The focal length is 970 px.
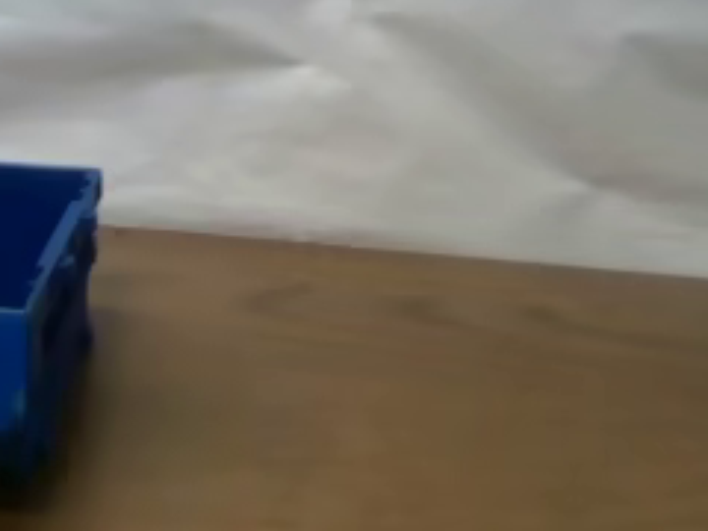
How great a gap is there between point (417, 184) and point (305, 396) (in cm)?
19.1

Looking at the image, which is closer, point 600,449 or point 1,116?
point 600,449

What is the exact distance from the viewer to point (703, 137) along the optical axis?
604 mm

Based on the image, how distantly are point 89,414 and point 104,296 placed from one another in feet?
0.38

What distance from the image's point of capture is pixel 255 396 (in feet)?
1.49

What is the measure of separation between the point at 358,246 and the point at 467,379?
0.15 metres

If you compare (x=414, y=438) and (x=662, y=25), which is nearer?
(x=414, y=438)

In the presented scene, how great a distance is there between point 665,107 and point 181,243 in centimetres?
29.7

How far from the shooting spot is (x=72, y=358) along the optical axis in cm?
41.7

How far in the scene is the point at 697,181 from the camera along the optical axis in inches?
24.29

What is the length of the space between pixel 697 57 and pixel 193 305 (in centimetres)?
31.7

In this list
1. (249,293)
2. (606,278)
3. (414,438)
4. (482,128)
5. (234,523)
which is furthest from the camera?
(606,278)

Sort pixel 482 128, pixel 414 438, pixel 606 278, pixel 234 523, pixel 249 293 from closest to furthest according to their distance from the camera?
pixel 234 523 < pixel 414 438 < pixel 249 293 < pixel 482 128 < pixel 606 278

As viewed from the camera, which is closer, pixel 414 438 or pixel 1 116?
pixel 414 438

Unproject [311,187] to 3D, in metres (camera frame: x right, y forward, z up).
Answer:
(-0.028, 0.599, 0.047)

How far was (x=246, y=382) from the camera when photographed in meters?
0.46

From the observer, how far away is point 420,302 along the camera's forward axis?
567 mm

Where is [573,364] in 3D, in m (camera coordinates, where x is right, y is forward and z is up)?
(0.115, 0.524, -0.054)

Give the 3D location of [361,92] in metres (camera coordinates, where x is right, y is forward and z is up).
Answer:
(0.002, 0.574, 0.098)

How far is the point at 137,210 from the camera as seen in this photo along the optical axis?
0.60 metres

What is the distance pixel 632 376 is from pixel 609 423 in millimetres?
55

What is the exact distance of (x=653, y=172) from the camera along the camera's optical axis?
61.1 centimetres

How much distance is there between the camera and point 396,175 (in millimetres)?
599
